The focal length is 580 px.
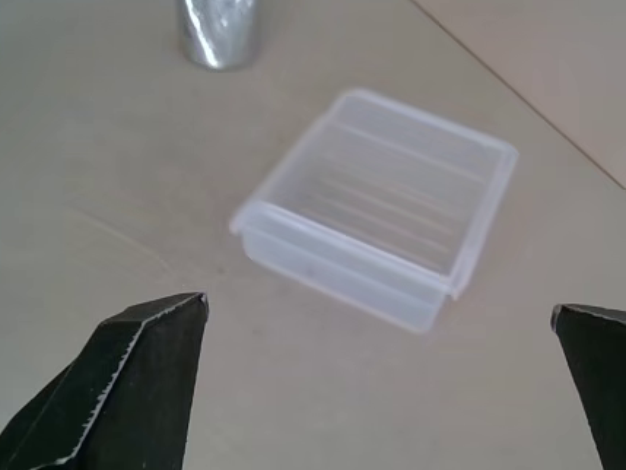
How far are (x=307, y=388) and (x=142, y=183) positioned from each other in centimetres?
14.6

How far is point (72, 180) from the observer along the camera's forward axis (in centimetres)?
30.8

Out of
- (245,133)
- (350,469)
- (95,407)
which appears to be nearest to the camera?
(95,407)

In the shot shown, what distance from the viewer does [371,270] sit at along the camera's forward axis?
268mm

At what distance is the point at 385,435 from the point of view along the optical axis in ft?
0.763

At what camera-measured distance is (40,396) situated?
0.067m

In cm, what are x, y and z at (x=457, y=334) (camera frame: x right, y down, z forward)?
(6.8, 4.7, 26.6)

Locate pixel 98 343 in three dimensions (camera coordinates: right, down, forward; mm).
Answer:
(-27, 14, 74)

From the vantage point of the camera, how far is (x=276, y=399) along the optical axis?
0.786ft

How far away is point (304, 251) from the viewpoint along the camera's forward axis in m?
0.277

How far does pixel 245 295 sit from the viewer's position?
0.272 meters

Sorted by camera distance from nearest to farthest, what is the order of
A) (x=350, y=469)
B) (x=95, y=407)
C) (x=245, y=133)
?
(x=95, y=407) → (x=350, y=469) → (x=245, y=133)

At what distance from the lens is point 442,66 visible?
42.4 cm

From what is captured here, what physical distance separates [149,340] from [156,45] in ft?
1.202

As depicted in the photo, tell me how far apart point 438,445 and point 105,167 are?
0.728ft

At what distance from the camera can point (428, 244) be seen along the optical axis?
11.60 inches

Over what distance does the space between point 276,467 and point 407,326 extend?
87 mm

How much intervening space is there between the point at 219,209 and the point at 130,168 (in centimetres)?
5.6

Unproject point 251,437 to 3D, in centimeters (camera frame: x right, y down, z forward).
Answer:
(-2.4, 8.1, 22.7)

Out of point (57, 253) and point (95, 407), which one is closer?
point (95, 407)

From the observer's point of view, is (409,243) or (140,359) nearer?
(140,359)

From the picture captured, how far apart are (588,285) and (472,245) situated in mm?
72
